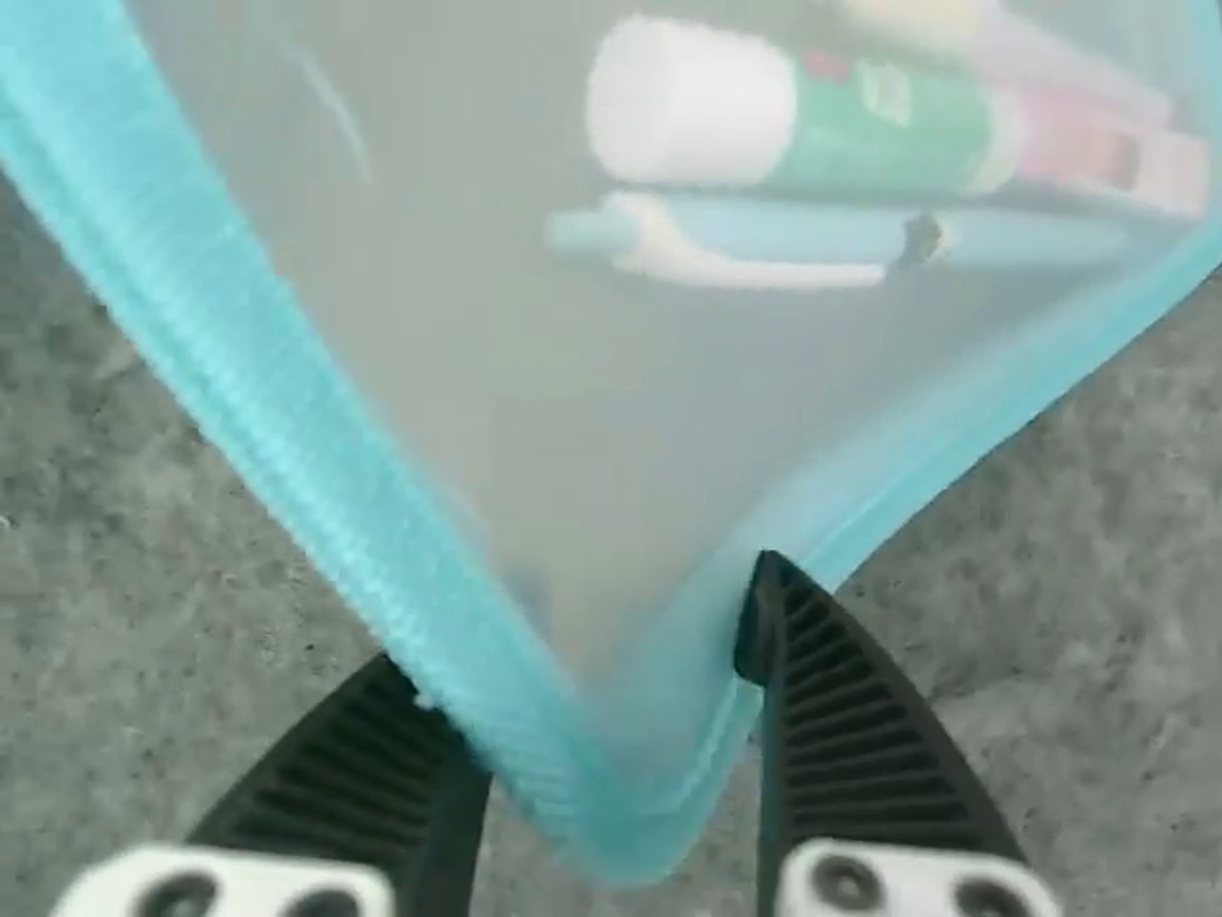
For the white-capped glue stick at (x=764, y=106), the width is 0.024 m.
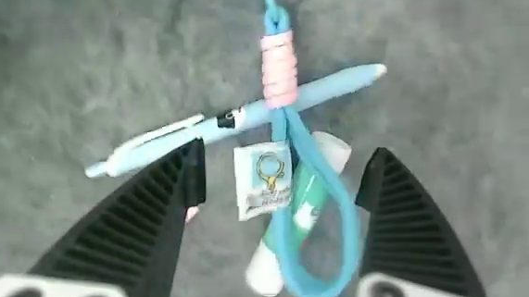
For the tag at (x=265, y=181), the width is 0.026 m.
